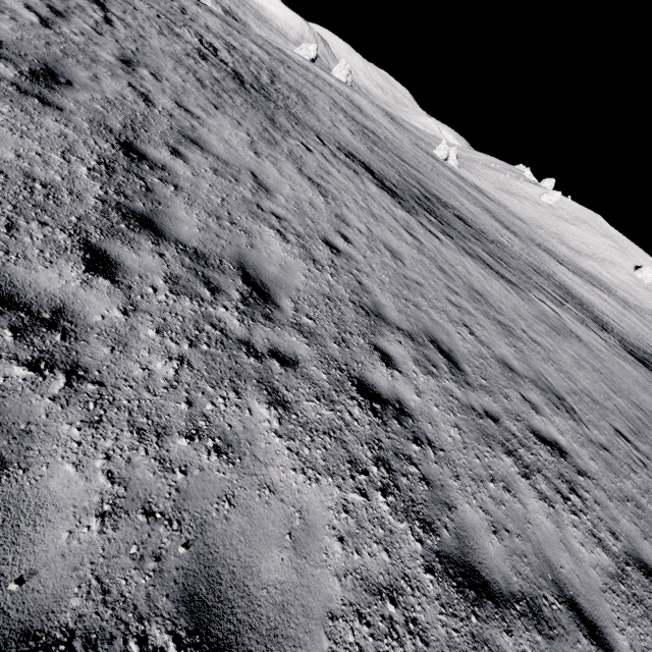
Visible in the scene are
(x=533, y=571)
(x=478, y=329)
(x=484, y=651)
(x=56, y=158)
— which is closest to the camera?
(x=484, y=651)

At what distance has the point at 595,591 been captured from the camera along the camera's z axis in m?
4.14

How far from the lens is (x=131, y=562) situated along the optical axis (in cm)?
210

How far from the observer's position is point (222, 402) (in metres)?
3.24

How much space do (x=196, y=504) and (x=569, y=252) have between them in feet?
226

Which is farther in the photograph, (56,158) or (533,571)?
(56,158)

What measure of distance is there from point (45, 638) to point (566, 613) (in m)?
4.87

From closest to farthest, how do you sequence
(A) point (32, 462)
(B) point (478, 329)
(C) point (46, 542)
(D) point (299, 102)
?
1. (C) point (46, 542)
2. (A) point (32, 462)
3. (B) point (478, 329)
4. (D) point (299, 102)

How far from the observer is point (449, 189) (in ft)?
116

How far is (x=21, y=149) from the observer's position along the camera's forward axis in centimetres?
423

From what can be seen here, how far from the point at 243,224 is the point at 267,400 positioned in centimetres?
378

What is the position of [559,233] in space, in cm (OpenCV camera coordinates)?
(4417, -1742, 6159)

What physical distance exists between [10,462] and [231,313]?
2.48 metres

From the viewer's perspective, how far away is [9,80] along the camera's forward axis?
5168 mm

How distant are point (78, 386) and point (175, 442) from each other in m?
0.89

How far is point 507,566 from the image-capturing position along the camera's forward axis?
145 inches

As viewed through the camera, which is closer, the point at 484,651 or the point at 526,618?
the point at 484,651

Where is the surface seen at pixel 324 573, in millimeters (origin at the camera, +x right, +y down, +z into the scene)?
(-12, 2007, 2648)

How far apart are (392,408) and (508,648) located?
2522 mm

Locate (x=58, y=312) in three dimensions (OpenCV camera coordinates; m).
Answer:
(-2.45, -0.13, 2.98)

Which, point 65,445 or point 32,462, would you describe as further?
point 65,445

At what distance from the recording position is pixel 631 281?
58.2 metres

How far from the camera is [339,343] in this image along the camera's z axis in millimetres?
4988
